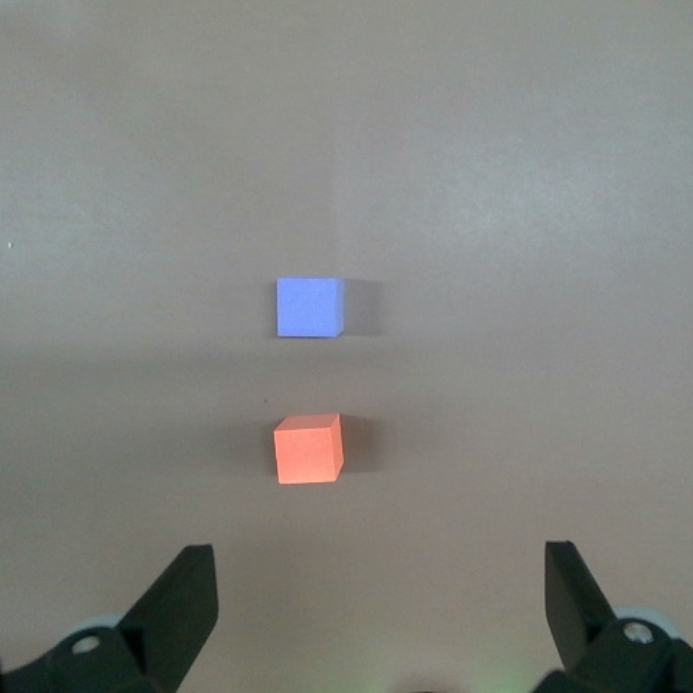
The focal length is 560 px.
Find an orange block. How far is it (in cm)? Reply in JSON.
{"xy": [306, 441], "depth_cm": 60.2}
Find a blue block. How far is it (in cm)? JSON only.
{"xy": [309, 302], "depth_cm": 56.9}
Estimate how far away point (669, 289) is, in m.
0.619
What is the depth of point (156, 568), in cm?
68.7
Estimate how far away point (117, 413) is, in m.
0.658
